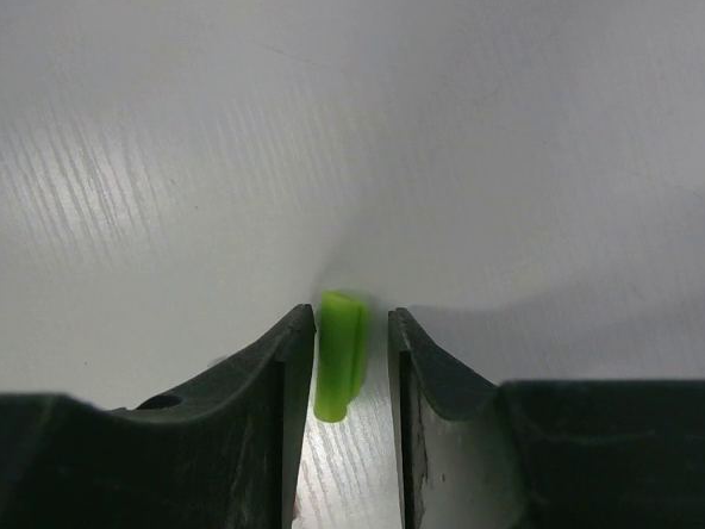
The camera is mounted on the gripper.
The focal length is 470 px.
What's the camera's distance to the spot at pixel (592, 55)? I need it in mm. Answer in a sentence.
The depth is 133 mm.
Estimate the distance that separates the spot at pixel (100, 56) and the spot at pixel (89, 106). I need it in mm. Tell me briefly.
Approximately 16 mm.
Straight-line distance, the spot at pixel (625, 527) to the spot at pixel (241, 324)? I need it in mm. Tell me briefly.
Around 140 mm.
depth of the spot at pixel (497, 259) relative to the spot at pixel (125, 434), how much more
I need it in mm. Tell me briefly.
Around 103 mm deeper.
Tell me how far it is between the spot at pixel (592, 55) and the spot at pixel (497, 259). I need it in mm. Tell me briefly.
Straight line: 66 mm.
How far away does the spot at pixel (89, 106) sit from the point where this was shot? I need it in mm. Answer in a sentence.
The depth is 155 mm.
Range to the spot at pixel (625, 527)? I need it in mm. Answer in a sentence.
It's about 29 mm away.
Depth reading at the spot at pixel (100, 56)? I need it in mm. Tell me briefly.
Estimated at 153 mm.
